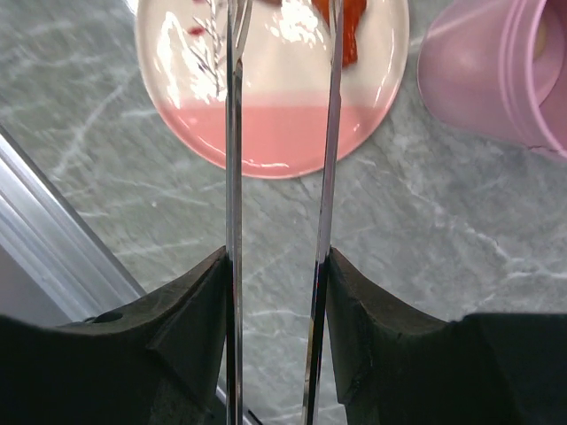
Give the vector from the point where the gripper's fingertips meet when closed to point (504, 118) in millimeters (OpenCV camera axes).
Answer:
(103, -61, 9)

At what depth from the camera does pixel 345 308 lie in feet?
0.293

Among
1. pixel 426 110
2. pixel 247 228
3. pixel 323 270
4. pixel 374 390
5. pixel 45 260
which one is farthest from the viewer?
pixel 45 260

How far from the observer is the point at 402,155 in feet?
0.972

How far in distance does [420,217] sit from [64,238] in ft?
1.147

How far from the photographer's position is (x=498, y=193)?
0.983ft

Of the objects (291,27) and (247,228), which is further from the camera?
(247,228)

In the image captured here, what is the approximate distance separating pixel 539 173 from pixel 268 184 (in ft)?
0.757

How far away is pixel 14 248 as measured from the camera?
0.360 m

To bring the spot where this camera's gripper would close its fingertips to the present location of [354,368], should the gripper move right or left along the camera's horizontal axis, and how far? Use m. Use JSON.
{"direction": "right", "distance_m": 0.020}

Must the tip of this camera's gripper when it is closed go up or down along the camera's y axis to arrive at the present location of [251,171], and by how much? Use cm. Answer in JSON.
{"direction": "up", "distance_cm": 5.2}

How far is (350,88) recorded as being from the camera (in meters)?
0.273

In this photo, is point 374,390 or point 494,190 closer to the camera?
point 374,390

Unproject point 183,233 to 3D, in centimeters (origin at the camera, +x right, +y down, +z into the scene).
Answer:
(-10.3, 2.2, 33.9)

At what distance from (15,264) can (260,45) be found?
1.115 ft

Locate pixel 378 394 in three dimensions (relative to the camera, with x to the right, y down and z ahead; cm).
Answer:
(1.6, 3.3, 6.3)

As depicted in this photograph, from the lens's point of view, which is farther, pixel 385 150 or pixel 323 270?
pixel 385 150

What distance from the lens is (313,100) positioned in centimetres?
27.9

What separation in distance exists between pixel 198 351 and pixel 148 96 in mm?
266

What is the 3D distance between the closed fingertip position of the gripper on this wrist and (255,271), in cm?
20.2

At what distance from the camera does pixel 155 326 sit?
6.9 centimetres

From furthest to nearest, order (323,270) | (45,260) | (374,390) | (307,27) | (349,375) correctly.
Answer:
(45,260) → (307,27) → (323,270) → (349,375) → (374,390)

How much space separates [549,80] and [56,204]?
44.3 cm

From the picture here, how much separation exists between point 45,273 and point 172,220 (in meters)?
0.160

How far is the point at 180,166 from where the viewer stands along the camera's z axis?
12.47 inches

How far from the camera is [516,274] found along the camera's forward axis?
12.69 inches

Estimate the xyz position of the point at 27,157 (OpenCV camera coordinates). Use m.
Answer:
(-0.249, -0.051, 0.327)
